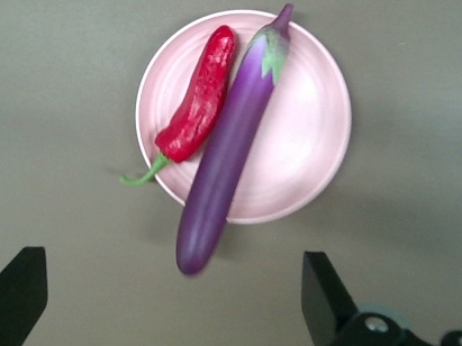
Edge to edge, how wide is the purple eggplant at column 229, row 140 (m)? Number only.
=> 0.034
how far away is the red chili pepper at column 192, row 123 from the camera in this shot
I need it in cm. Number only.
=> 39.5
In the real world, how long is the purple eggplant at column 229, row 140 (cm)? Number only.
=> 23.9
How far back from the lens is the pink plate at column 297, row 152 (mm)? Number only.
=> 417
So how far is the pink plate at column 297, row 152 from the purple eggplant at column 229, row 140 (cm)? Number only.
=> 8.0
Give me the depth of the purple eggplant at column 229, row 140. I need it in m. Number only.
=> 0.376
